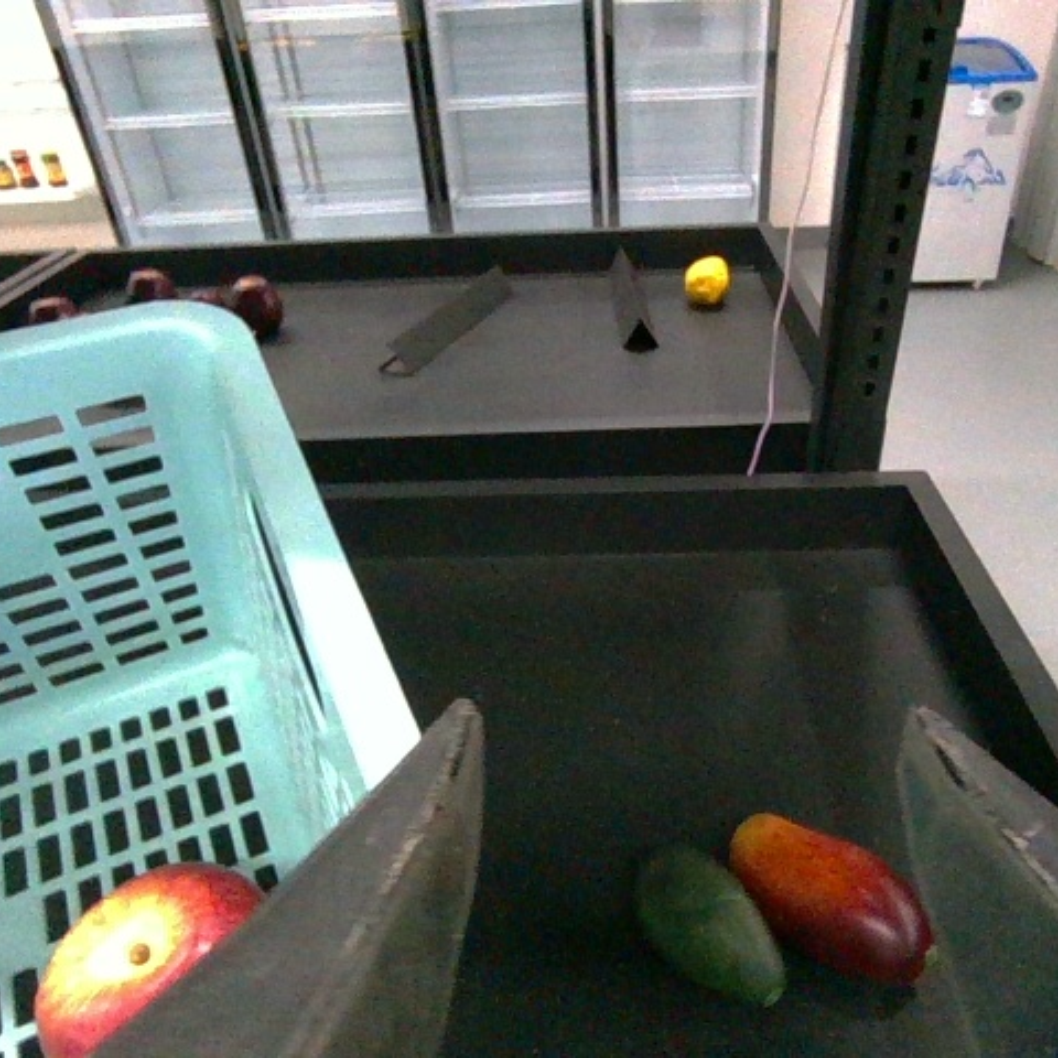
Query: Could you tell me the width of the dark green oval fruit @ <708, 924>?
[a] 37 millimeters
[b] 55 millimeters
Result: b
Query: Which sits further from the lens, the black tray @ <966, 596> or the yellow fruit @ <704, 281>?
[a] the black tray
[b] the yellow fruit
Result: b
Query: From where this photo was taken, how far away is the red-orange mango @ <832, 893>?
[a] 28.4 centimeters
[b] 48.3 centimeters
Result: b
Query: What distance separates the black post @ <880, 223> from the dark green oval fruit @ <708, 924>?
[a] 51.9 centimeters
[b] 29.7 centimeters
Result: a
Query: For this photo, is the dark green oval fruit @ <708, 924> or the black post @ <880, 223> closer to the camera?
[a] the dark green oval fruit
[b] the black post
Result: a
